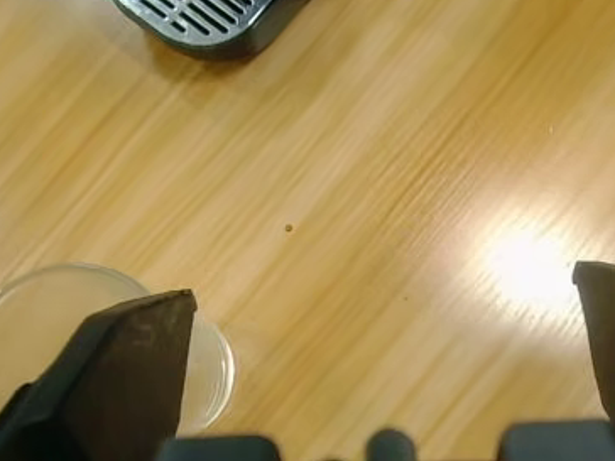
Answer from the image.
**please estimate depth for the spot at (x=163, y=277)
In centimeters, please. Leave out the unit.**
26.3

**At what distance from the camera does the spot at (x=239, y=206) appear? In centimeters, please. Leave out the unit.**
26.9

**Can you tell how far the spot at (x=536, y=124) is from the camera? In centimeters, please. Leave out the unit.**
26.6

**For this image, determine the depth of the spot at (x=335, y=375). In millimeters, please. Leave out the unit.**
241

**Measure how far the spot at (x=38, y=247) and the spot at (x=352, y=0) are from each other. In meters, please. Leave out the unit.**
0.206

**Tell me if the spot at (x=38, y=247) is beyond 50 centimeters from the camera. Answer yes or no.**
no

